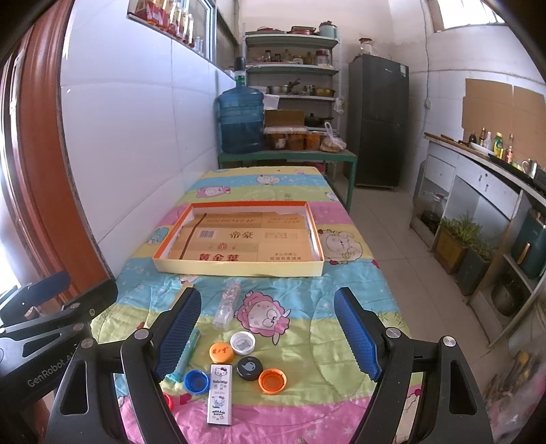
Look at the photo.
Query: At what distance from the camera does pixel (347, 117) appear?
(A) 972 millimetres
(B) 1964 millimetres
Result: B
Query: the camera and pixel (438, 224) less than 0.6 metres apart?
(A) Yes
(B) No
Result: B
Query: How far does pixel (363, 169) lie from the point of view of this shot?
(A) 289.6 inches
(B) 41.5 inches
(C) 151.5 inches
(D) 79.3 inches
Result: D
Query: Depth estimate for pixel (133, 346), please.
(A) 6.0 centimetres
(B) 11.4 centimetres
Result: A
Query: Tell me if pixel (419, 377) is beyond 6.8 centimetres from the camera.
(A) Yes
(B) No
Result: A
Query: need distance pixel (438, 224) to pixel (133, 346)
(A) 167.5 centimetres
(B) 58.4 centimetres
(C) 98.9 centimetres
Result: A
